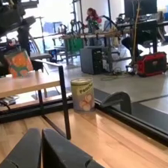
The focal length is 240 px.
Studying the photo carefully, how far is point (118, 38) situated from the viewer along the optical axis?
5.13 metres

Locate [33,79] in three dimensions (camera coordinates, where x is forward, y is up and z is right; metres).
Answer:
(0.581, 0.010, -0.122)

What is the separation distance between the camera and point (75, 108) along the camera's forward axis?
2.550 ft

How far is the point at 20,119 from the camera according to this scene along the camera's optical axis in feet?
2.46

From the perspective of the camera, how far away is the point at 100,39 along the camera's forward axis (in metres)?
5.28

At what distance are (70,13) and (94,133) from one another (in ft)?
15.77

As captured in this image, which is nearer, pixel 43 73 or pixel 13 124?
pixel 43 73

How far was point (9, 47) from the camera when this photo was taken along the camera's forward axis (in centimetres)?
65.7

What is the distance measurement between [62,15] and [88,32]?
63.2 cm

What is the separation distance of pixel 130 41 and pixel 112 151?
4.61 meters

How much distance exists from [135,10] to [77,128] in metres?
4.31

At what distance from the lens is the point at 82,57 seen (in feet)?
17.99

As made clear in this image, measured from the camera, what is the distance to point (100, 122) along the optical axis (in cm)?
68.4

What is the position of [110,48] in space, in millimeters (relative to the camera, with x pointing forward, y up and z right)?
(5227, 712, 497)

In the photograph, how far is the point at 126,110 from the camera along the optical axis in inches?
31.33

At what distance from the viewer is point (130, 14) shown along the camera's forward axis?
4747 mm

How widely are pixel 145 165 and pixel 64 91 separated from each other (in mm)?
219

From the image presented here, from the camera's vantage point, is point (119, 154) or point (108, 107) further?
point (108, 107)

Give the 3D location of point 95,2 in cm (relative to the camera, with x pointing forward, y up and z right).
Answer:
(523.5, 165.1, 20.3)

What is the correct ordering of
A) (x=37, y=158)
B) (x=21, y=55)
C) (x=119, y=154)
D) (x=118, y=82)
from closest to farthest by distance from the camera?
(x=37, y=158) → (x=119, y=154) → (x=21, y=55) → (x=118, y=82)

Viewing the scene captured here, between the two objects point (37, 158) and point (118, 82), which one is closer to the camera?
point (37, 158)

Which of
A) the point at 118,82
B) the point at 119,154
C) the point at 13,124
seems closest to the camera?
the point at 119,154

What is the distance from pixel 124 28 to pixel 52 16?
142.4 cm
